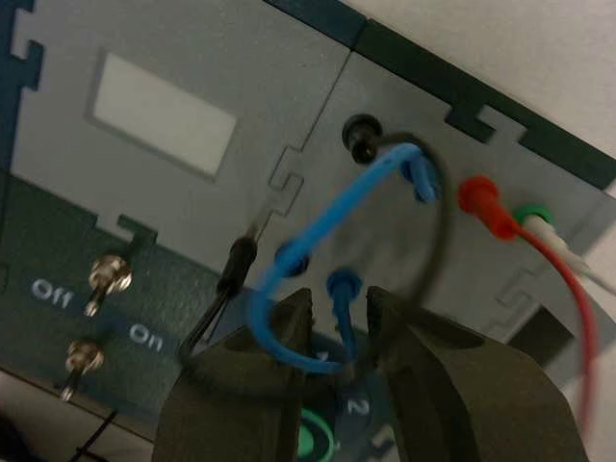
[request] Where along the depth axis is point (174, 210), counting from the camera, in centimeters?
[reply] It's 16.3 cm away.
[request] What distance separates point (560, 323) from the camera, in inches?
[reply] The depth is 6.4 in.
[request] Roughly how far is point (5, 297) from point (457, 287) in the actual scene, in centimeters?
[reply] approx 20.4 cm
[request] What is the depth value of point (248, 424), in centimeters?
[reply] 7.0 cm from the camera.
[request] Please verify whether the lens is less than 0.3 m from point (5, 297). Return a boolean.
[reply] True
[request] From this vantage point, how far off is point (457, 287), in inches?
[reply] Approximately 6.3 in.
